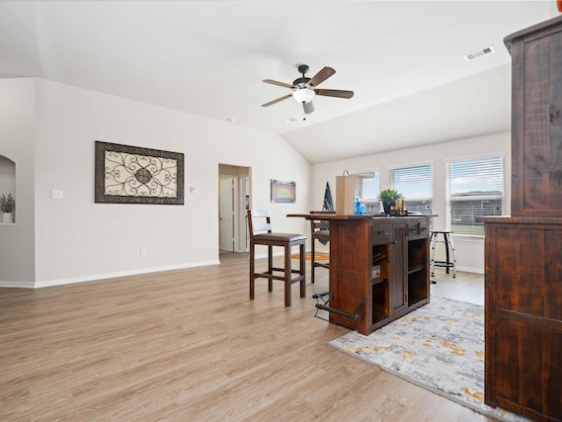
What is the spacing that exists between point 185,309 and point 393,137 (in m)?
4.82

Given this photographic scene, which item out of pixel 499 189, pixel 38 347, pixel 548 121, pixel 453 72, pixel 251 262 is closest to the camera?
pixel 548 121

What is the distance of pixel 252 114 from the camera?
517 centimetres

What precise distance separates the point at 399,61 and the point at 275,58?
4.82 ft

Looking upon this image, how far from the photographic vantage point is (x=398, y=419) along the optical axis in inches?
52.5

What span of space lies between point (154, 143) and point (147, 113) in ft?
1.63

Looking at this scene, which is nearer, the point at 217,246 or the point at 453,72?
the point at 453,72

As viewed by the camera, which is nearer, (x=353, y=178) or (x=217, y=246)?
(x=353, y=178)

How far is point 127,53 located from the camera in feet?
10.2

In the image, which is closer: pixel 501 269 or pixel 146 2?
pixel 501 269

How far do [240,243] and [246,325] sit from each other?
474 centimetres

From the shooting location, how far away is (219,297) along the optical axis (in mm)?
3198

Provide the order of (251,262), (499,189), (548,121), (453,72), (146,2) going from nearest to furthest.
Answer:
(548,121)
(146,2)
(251,262)
(453,72)
(499,189)

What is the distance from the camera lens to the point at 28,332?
2.19 meters

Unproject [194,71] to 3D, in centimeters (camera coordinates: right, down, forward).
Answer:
(-110, -175, 355)

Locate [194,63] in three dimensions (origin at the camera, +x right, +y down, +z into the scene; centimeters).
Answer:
(-104, -175, 335)

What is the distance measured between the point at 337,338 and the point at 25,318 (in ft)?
9.04

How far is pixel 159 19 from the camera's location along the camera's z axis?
2.56 meters

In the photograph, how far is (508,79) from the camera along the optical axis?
374cm

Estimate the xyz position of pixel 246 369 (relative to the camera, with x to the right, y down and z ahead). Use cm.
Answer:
(-21, 96, 173)

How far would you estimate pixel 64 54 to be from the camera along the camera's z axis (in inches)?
122

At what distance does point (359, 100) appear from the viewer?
462 centimetres

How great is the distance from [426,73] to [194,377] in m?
4.17
